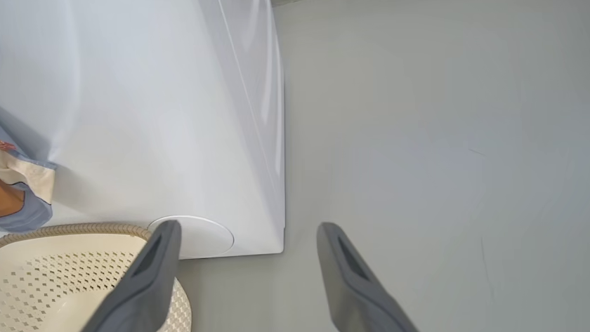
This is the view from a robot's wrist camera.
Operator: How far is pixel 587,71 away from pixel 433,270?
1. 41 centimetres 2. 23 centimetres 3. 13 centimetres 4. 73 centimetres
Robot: 1. 41 centimetres
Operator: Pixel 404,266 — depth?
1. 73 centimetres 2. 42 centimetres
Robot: 2. 42 centimetres
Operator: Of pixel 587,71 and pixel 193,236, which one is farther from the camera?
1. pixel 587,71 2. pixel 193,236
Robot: 1. pixel 587,71
